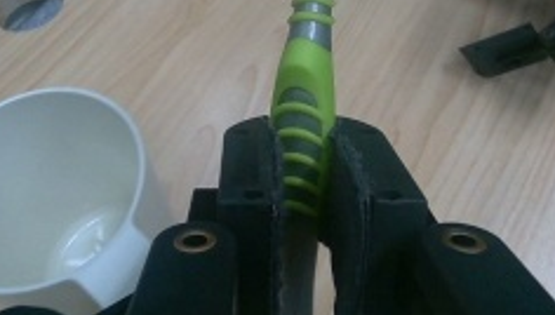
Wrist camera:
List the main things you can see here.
Gripper jaws, a ridged handle, a cup, a wood-grain surface
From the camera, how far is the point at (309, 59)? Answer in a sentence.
Along the camera's viewing axis, the point at (309, 59) is 3.7 inches out.
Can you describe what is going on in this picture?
A gripper is holding a slim, ridged handle upright between its two jaws, above a surface with a wood grain. An open cup stands to the left, and part of a dark object shows at the upper right.
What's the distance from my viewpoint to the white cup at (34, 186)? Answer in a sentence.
From where the picture was taken, the white cup at (34, 186) is about 8.3 inches away.
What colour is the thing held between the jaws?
It is bright green with grey parts.
